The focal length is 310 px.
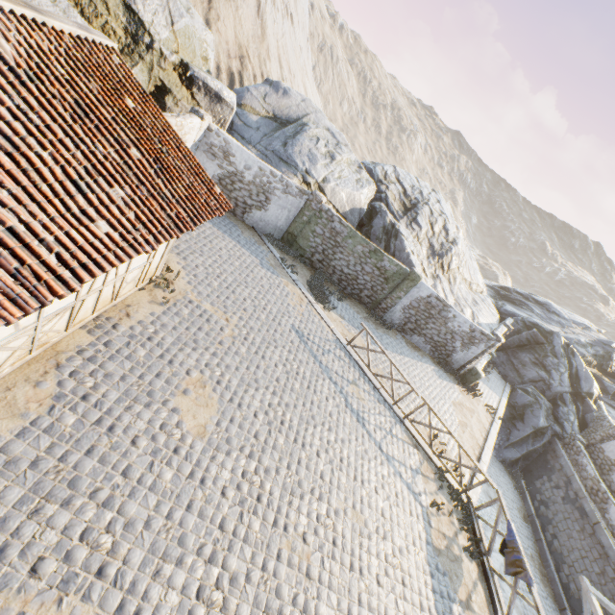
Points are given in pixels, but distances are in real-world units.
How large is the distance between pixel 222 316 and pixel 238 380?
91.2 inches

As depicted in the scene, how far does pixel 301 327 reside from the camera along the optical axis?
11938 mm

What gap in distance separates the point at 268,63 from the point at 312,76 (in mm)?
42702

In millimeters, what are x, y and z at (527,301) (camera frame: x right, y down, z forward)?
(22727, -647, 31828)

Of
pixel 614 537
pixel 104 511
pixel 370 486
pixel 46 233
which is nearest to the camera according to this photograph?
pixel 46 233

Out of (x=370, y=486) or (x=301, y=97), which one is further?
(x=301, y=97)

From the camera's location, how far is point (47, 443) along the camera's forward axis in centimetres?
507

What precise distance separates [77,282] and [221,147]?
1175cm

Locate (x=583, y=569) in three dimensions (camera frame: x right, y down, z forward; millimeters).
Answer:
(13406, 12707, 14922)

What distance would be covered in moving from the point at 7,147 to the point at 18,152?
0.50 feet

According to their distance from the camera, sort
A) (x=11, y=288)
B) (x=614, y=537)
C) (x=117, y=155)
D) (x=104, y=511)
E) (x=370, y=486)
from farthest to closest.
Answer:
1. (x=614, y=537)
2. (x=370, y=486)
3. (x=117, y=155)
4. (x=104, y=511)
5. (x=11, y=288)

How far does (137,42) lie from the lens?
11273mm

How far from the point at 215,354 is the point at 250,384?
50.3 inches

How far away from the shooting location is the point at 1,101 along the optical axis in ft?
13.4

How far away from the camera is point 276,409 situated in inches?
330

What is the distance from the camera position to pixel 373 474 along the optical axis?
29.0 ft

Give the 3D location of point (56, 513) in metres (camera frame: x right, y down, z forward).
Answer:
(-3.73, 3.06, 4.57)

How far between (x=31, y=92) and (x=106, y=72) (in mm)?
2326

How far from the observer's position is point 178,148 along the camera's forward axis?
725 centimetres

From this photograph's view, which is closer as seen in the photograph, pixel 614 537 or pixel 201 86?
pixel 201 86

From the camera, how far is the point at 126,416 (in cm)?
605

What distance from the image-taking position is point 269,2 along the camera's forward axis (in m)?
33.2

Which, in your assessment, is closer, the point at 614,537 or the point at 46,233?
the point at 46,233
